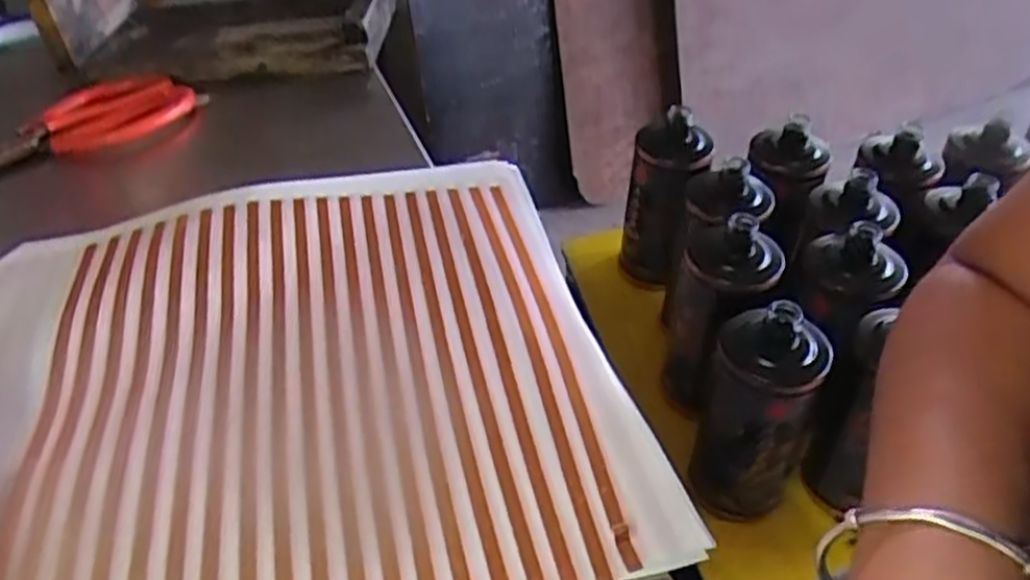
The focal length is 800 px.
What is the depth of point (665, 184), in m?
0.81
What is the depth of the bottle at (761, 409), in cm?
61.6
